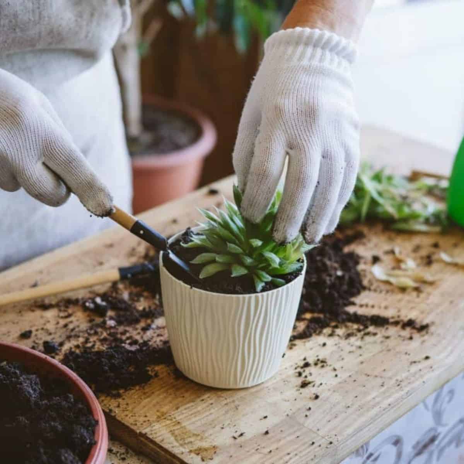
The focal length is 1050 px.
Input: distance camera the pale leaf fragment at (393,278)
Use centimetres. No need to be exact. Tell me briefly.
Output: The depth of the pale leaf fragment at (393,278) is 102 cm.
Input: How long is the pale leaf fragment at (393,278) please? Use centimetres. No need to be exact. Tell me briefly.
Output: Measured along its longest side, the pale leaf fragment at (393,278) is about 5 cm.
